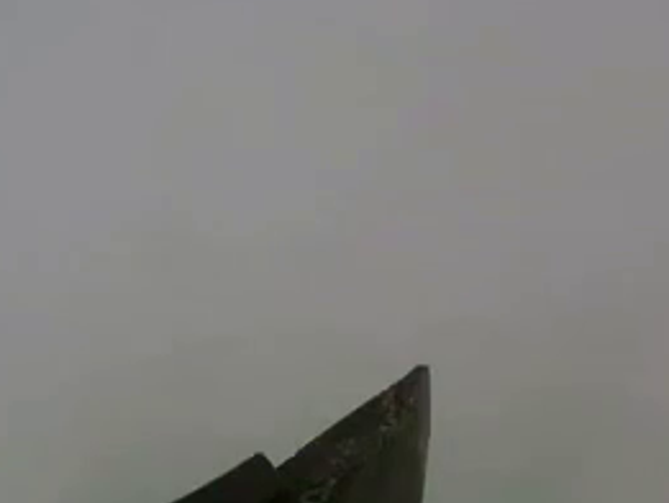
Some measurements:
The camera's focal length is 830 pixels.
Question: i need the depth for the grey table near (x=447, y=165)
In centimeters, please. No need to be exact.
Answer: The camera is 24 cm from the grey table near (x=447, y=165).

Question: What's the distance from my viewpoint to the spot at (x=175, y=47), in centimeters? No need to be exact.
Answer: 28 cm or so.

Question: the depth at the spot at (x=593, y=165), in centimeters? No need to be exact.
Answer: Looks like 23 cm.

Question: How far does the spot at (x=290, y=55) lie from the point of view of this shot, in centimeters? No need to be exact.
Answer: 26 cm.

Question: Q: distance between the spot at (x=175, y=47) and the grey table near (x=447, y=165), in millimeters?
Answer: It comes to 96 mm.

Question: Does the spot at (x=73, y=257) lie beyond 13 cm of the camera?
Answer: Yes

